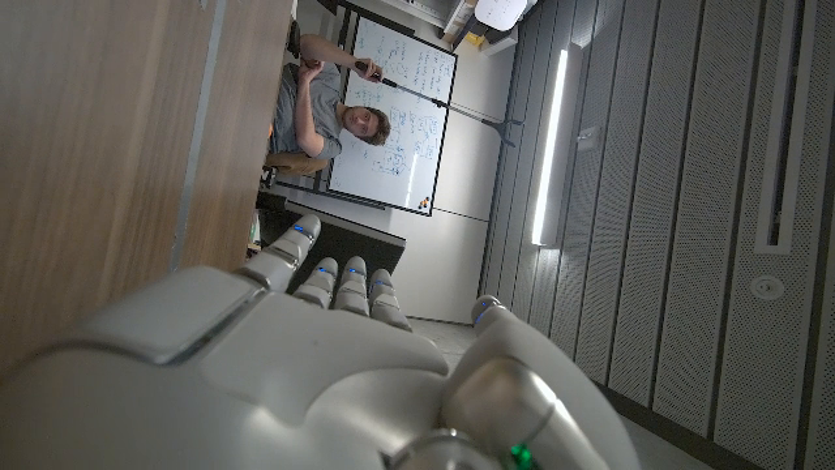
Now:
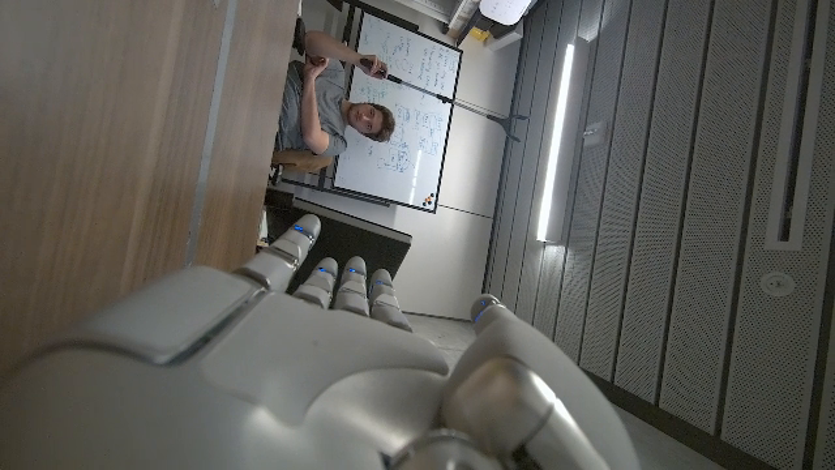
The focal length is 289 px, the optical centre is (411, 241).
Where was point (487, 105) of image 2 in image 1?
[482, 109]
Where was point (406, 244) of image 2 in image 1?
[400, 248]
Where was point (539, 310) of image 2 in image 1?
[534, 313]
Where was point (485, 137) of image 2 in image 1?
[481, 141]
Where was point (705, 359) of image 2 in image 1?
[697, 362]
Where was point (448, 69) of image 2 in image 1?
[443, 73]
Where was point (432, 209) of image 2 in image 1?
[428, 212]
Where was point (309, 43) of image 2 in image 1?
[304, 46]
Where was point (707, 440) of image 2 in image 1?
[700, 443]
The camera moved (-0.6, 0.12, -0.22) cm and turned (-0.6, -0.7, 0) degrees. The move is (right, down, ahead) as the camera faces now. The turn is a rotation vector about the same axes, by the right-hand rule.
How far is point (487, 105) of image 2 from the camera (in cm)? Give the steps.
Match in image 1: (482, 109)
Lens distortion: small, but non-square pixels can throw off triangulation
Depth ≈ 262.0 cm
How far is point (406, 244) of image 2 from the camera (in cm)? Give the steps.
Match in image 1: (400, 248)
Lens distortion: small
With the camera's turn undone = (400, 248) rotated by (0.6, 0.7, 0) degrees = (404, 245)
Shift in x = 404 - 406 = -2 px, too small to triangulate
Depth ≈ 77.1 cm
